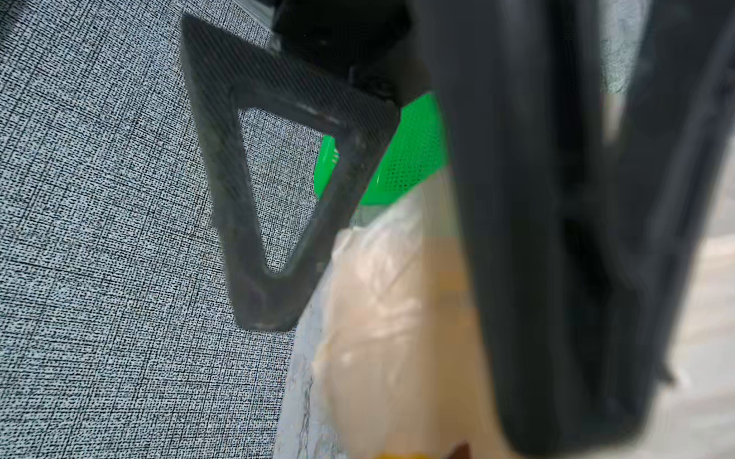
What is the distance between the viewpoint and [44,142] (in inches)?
19.91

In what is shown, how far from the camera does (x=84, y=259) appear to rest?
0.52 m

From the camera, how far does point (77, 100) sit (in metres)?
0.53

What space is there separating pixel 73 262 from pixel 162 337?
13.8cm

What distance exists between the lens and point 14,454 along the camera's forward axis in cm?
46.3

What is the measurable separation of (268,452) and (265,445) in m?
0.01

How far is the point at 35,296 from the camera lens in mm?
483

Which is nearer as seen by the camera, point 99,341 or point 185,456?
point 99,341

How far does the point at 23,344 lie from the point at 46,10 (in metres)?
0.38

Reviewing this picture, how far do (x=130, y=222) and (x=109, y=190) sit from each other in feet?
0.15

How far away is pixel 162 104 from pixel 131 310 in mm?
280

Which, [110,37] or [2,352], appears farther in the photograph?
[110,37]

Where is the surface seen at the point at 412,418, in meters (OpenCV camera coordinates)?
(0.008, 0.028, 0.059)

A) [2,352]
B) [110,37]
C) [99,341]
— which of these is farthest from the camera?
[110,37]

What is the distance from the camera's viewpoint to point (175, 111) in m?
0.61

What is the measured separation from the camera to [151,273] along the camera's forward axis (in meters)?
0.56

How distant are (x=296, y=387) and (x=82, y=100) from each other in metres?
0.46

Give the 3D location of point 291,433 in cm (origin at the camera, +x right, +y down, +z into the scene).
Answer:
(-9.9, 26.3, 53.8)

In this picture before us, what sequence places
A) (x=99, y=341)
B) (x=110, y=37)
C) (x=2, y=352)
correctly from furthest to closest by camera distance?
(x=110, y=37), (x=99, y=341), (x=2, y=352)

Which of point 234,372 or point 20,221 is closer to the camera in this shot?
point 20,221

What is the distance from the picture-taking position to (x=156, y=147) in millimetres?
586

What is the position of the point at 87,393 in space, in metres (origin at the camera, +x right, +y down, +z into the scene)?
(-0.333, 0.185, 0.506)

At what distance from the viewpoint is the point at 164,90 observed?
0.60 m
